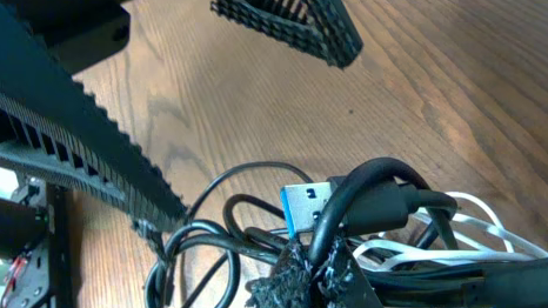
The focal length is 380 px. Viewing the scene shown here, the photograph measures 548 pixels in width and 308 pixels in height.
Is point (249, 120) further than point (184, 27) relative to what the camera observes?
No

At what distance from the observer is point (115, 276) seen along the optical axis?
405mm

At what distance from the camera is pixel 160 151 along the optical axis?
454 mm

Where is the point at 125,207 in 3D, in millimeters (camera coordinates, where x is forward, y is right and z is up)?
(106, -40, -14)

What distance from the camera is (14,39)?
0.084m

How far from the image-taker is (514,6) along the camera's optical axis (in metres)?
0.282

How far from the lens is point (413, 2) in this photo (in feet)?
1.115

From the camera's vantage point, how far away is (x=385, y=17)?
0.351 metres

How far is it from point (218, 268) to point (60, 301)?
0.193 meters

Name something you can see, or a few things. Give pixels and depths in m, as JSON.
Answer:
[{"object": "blue plug", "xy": [307, 207], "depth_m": 0.113}]

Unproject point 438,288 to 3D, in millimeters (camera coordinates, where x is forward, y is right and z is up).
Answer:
(112, 49, -40)

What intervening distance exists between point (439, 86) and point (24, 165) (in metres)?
0.274

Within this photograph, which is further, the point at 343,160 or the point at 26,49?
the point at 343,160

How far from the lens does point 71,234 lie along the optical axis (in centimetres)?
47.9

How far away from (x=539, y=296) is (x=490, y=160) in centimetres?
16.4

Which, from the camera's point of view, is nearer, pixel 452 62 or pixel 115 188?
pixel 115 188

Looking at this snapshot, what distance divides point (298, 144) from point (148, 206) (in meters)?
0.255

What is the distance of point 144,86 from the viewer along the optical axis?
0.534m
